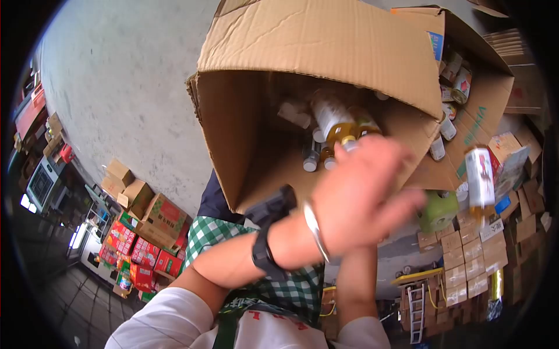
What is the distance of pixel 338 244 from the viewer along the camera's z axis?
133mm

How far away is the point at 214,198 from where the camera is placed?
1.471 ft

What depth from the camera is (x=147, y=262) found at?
1.298 meters

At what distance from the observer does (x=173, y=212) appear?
1377 millimetres

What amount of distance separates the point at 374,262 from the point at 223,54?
40.0 cm

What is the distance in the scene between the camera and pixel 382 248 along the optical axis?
1.612m

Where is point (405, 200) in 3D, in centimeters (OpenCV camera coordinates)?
(9.9, 2.3, 11.9)

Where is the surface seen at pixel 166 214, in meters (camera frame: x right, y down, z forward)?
(-1.021, 0.375, 1.300)

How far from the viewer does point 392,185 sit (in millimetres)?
121

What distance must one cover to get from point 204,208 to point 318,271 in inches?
13.16

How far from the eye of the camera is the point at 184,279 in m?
0.188

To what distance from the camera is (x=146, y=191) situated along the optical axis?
1.254m

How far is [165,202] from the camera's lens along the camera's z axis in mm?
1350

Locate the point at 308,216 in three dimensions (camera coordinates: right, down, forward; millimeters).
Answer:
(21, 37, 146)
